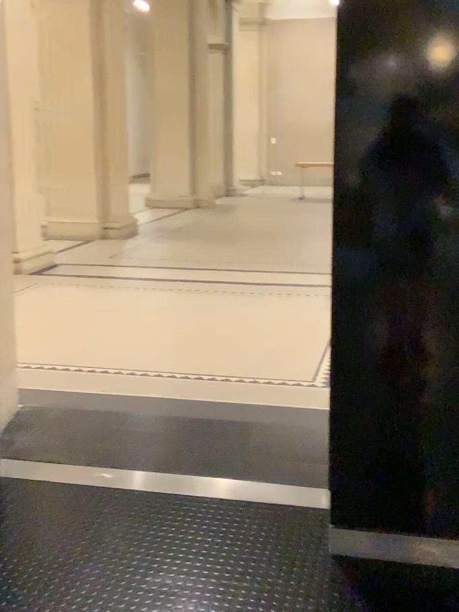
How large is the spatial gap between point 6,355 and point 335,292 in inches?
75.9

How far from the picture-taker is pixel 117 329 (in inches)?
195

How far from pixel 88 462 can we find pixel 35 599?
2.87 ft

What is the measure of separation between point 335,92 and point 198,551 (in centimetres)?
155

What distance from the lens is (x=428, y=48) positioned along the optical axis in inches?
88.6

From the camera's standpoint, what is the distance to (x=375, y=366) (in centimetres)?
249

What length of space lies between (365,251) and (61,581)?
1.40m

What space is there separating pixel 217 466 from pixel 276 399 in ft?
2.98

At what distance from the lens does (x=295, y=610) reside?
237cm

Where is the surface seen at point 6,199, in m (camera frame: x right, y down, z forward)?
(-1.05, -0.50, 3.69)

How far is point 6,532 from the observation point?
278 cm

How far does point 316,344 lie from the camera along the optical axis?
482 cm

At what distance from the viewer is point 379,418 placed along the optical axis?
2.54 metres

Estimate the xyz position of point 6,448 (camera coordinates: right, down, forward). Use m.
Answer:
(-0.96, 0.61, 3.46)

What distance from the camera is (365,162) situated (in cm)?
235

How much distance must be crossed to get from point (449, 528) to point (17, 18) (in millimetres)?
2876

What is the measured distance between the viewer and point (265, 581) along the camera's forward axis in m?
2.51

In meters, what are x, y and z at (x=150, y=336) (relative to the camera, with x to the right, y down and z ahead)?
(-0.49, 0.19, 4.88)
